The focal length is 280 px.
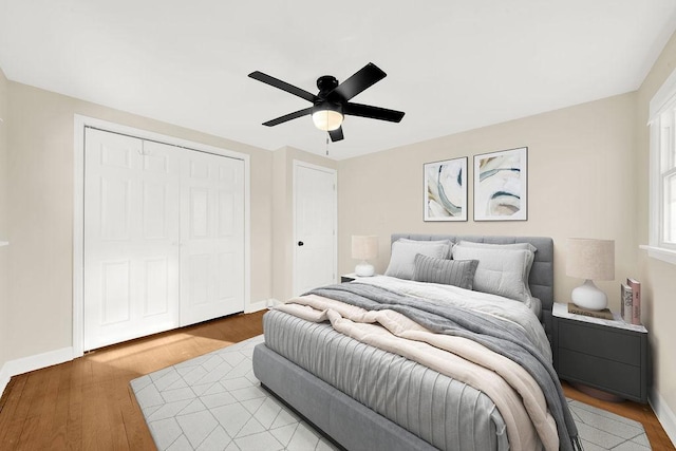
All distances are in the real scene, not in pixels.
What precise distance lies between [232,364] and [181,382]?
0.42 metres

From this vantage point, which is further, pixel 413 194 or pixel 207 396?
pixel 413 194

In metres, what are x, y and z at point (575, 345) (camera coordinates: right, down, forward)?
(1.85, 0.94, 2.17)

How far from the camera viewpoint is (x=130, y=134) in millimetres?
2955

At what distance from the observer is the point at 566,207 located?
270cm

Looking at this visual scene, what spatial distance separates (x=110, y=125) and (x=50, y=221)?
1063 mm

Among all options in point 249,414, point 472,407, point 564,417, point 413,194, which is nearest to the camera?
point 472,407

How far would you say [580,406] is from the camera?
1993mm

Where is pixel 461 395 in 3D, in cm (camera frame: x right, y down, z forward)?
(50, 69, 112)

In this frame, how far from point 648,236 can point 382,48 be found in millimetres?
2425

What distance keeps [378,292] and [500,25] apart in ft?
6.46

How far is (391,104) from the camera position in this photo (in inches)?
104

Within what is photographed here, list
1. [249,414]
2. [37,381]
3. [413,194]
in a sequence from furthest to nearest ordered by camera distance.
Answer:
[413,194], [37,381], [249,414]

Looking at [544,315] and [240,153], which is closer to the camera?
[544,315]

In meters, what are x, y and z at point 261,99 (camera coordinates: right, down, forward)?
(-0.72, -1.18, 2.60)

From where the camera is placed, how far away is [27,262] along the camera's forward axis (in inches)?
93.8

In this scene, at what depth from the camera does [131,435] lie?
5.54 ft

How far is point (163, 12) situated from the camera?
5.12ft

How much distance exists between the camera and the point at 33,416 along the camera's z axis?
1832mm

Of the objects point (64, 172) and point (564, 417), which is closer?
point (564, 417)

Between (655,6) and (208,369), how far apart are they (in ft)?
12.7

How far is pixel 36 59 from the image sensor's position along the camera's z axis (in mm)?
2012

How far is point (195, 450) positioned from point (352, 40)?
8.58 feet
